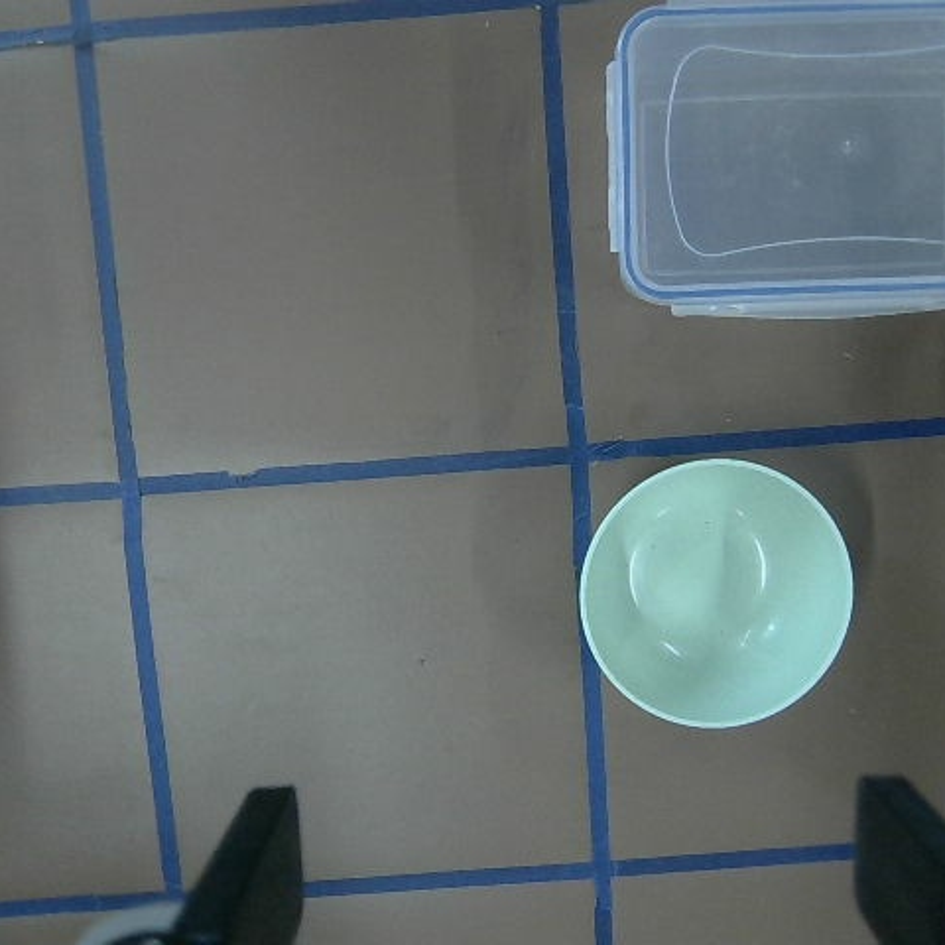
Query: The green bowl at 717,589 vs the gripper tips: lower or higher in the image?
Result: The green bowl at 717,589 is higher in the image.
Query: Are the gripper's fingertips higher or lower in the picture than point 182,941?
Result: In the picture, the gripper's fingertips appear higher than point 182,941.
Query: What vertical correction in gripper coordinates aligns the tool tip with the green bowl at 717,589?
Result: Shift 3.9 cm down.
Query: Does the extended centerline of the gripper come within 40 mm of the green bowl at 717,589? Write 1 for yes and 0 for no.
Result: 0
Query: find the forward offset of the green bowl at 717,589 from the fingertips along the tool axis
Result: Around 33.4 cm to go.
